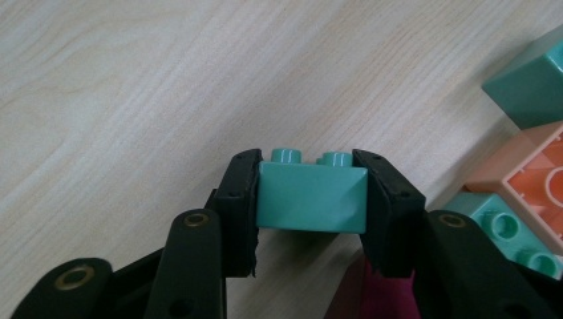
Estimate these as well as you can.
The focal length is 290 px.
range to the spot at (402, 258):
7.5 cm
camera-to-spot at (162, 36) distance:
12.1 cm
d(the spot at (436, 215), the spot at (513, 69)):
7.2 cm
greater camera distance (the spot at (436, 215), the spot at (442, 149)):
the spot at (442, 149)
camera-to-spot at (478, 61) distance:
11.9 cm
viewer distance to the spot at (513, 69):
10.2 cm
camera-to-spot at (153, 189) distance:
11.5 cm
